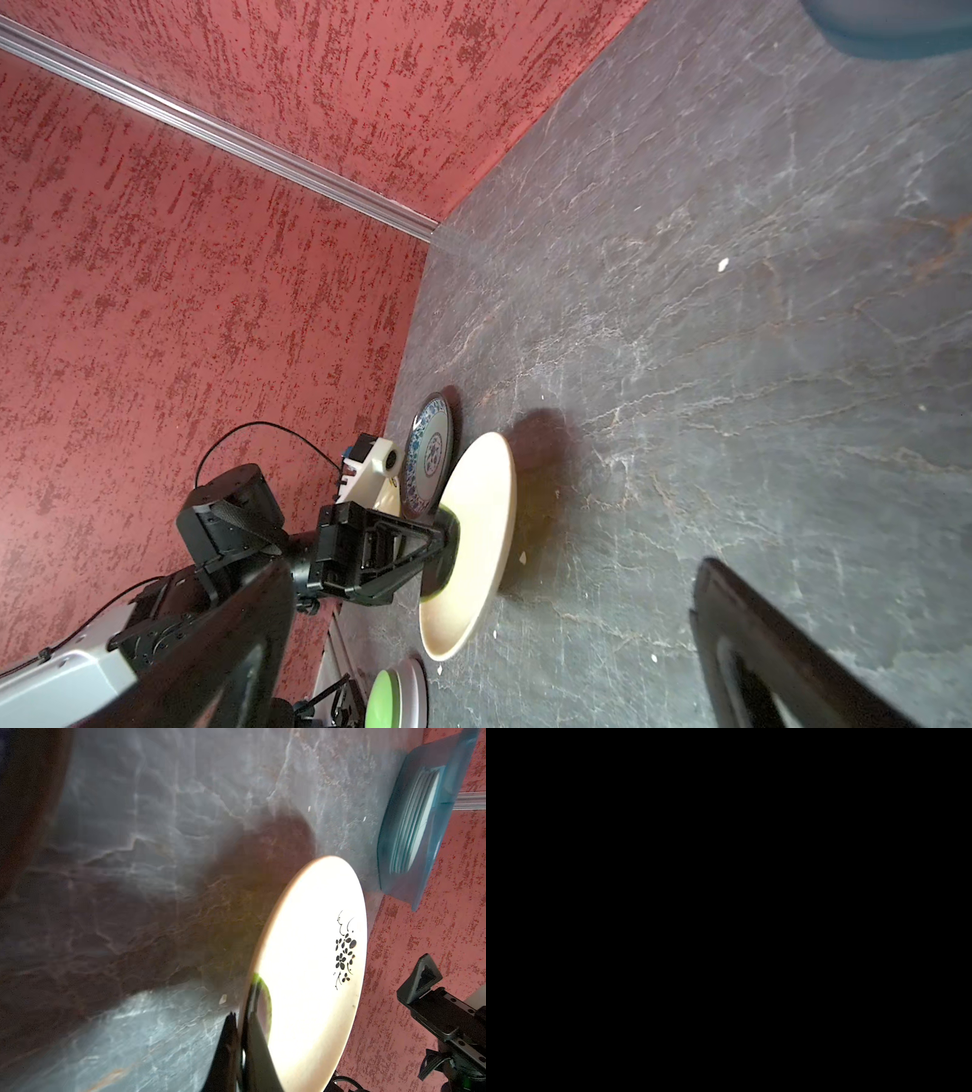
**Question:** Determine whether the blue-patterned plate at (432, 450) or point (441, 330) is closer to the camera. Use a full sentence.
**Answer:** Between the blue-patterned plate at (432, 450) and point (441, 330), the one more in the foreground is the blue-patterned plate at (432, 450).

**Question:** Between point (173, 99) and the blue-patterned plate at (432, 450), how far is it in inches? Use a full sentence.
**Answer:** The actual distance between the blue-patterned plate at (432, 450) and point (173, 99) is close to 28.4 inches.

**Question:** How far from the camera would you say point (559, 351) is in inches? Use a full sentence.
**Answer:** In this image, the depth of point (559, 351) is roughly 13.9 inches.

**Question:** What's the distance from my viewpoint to point (506, 167) in inches? Tell me briefly.
**Answer:** The distance from the camera to point (506, 167) is 23.0 inches.

**Question:** Tell me if point (904, 627) is nearer to the camera than 10 inches. True or false?
**Answer:** true

